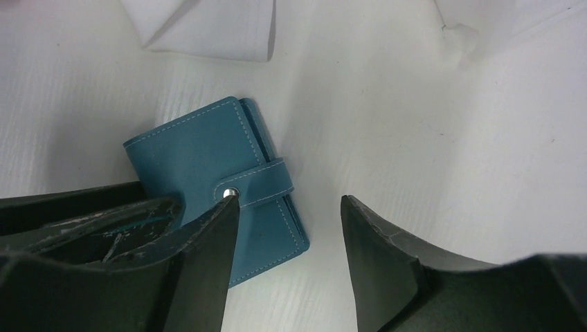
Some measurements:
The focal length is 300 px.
Based on the image, should the gripper go left or right to retreat from the white cloth @ [204, 28]?

right

vertically in the picture, does the wallet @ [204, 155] go down or up to reach the white cloth @ [204, 28]?

up

What lateral direction should the gripper take to retreat from the wallet?

right

